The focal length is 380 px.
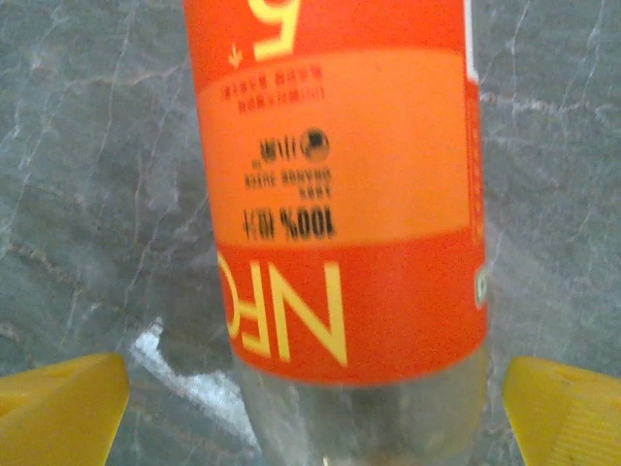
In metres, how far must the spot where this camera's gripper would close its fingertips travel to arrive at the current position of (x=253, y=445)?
0.051

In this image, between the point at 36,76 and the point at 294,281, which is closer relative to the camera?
the point at 294,281

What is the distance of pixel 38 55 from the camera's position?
117 mm

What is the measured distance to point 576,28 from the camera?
0.113 m

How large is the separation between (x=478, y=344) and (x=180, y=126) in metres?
0.101

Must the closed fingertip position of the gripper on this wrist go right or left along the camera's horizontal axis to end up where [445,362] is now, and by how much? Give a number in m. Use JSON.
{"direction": "right", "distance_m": 0.022}

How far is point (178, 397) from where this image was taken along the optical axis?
123mm

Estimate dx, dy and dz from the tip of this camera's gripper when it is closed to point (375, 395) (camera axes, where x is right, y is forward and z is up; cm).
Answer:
(1.0, -3.1, 0.8)

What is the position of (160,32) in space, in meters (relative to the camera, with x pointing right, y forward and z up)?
(-0.047, 0.115, 0.061)

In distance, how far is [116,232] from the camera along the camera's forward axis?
0.120 meters

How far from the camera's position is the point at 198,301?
0.396 feet

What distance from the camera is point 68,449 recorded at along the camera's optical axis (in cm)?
7.3

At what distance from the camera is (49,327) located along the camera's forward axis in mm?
123

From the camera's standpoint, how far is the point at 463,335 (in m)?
0.066

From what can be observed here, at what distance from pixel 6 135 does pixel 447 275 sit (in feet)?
0.449

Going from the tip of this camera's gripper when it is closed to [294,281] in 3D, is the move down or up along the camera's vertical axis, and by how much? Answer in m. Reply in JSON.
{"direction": "up", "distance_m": 0.027}

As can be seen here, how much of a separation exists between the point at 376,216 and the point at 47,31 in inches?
4.87

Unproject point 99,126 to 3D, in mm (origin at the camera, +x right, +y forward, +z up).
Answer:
(-67, 118, 32)

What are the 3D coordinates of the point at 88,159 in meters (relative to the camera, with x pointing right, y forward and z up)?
(-0.071, 0.119, 0.022)

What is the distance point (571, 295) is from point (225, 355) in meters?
0.111

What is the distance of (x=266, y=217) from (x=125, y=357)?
0.092 meters

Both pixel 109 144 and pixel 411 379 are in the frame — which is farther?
pixel 109 144

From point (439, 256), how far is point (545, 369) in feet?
0.143

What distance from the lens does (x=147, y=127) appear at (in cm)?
11.7

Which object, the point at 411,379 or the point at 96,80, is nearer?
the point at 411,379
